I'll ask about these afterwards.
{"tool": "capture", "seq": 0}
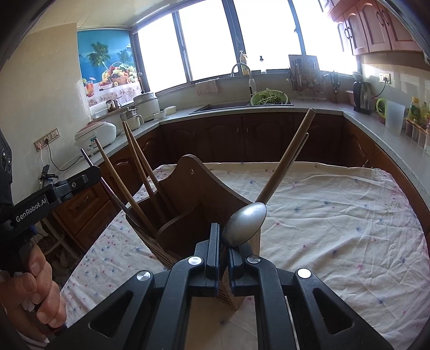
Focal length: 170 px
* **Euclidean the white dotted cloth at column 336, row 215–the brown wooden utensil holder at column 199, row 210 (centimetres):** 27.6
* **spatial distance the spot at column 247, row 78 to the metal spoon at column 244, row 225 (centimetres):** 162.7
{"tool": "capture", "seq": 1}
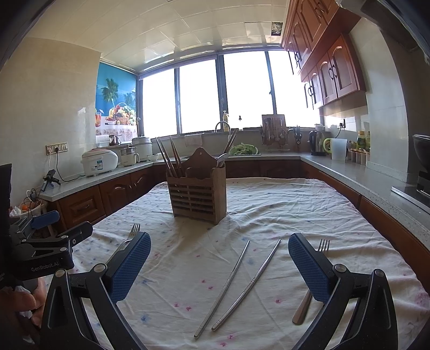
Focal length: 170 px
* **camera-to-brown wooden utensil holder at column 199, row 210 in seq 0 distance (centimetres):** 17.8
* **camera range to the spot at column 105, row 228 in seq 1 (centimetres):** 38.7
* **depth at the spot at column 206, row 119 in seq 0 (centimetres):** 116.9
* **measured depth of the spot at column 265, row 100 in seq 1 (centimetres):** 189.1
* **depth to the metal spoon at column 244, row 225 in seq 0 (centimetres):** 9.3
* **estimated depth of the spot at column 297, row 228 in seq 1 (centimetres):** 34.1
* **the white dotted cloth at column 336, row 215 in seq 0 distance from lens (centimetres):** 26.8
